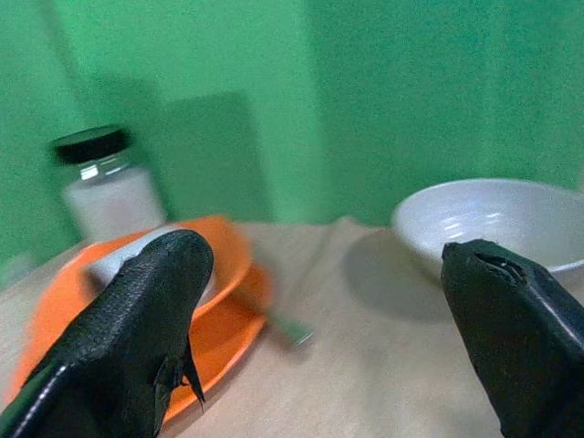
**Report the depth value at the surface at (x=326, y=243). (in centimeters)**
About 45.2 cm.

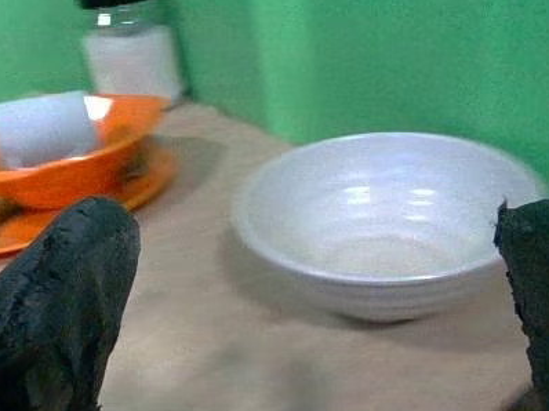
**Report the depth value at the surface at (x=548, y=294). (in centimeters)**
About 8.4 cm.

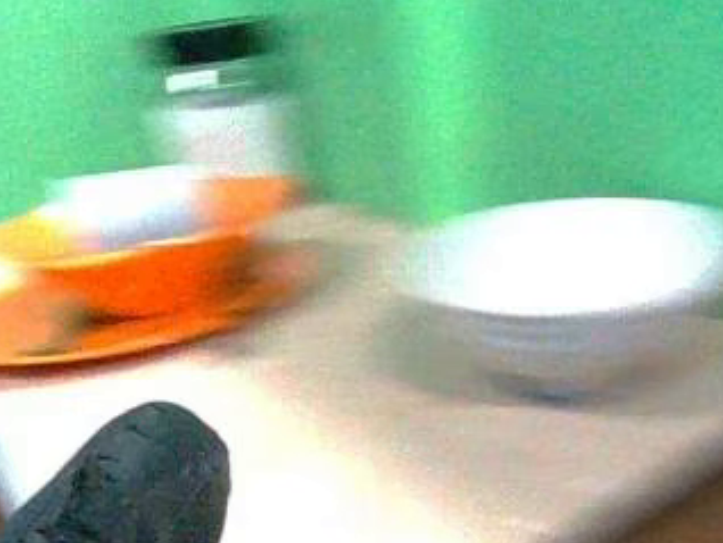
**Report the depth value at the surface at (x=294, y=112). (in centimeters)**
About 84.8 cm.

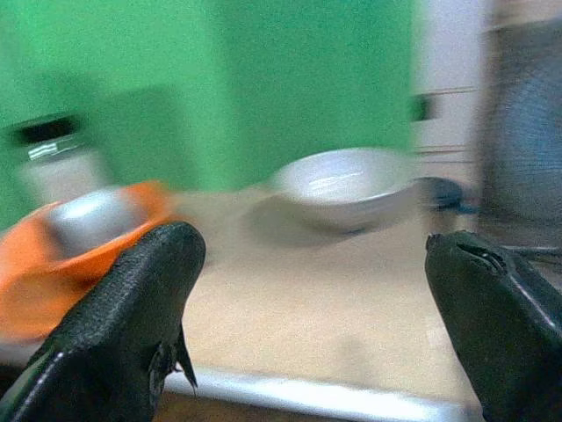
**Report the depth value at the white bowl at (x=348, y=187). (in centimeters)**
About 47.7 cm.

